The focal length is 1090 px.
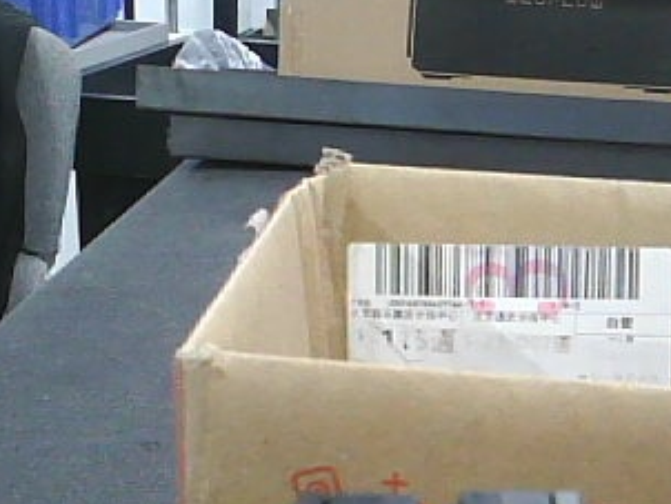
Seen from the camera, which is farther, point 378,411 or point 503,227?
point 503,227

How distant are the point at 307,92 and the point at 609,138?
0.264 m

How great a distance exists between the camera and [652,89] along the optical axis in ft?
3.227

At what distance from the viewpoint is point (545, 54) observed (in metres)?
0.957

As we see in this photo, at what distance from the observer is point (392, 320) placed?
34.6cm

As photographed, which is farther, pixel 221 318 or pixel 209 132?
pixel 209 132

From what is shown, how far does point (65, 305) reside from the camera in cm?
66.8

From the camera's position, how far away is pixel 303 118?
0.950 metres

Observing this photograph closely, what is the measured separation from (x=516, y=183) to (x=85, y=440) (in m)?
0.248

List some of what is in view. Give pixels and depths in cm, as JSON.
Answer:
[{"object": "open printed carton", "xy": [663, 436], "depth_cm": 21.4}]

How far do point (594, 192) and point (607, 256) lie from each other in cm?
3.0

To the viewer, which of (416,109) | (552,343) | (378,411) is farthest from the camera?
(416,109)

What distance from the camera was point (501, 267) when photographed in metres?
0.329

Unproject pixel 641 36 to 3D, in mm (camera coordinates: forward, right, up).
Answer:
(941, 266, 188)

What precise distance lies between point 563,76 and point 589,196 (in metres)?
0.652

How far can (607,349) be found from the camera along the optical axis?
0.322 m

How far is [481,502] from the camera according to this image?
9.8 cm

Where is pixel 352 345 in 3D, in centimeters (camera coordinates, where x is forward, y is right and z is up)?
(36.3, 0.6, -3.1)
